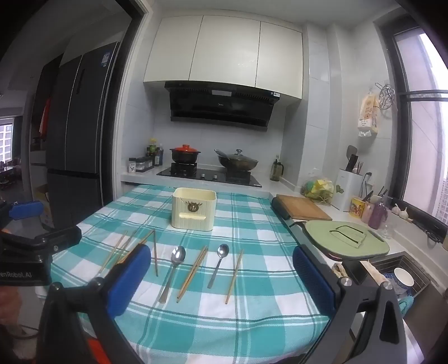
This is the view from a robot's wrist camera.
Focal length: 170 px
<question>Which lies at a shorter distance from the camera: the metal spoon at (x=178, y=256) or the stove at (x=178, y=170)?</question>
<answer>The metal spoon, I think.</answer>
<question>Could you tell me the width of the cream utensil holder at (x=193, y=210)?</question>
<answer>156 millimeters</answer>
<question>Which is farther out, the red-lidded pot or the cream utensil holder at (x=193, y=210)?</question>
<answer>It's the red-lidded pot.</answer>
